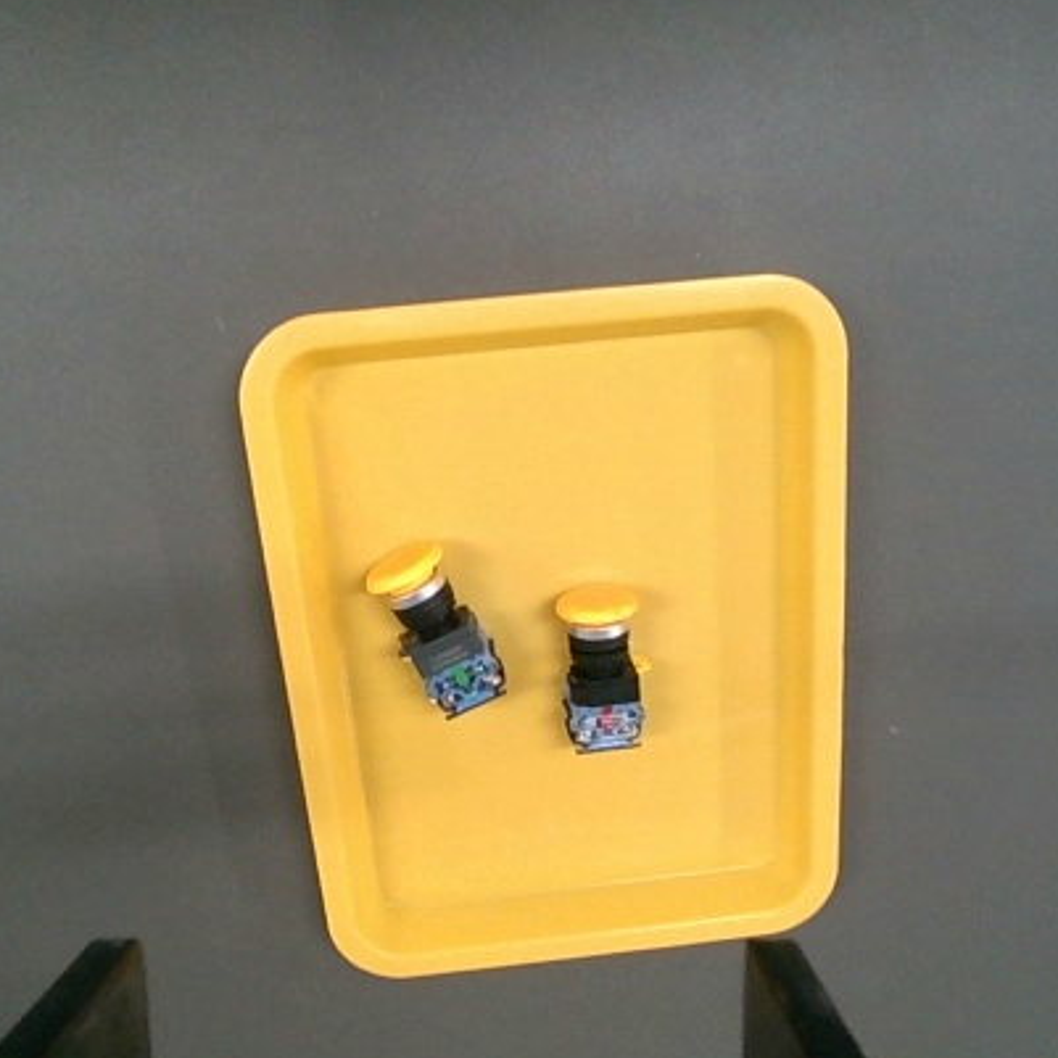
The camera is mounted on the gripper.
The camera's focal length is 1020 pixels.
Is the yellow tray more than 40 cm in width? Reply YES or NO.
NO.

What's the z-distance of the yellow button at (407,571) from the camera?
Roughly 46 cm from the viewpoint.

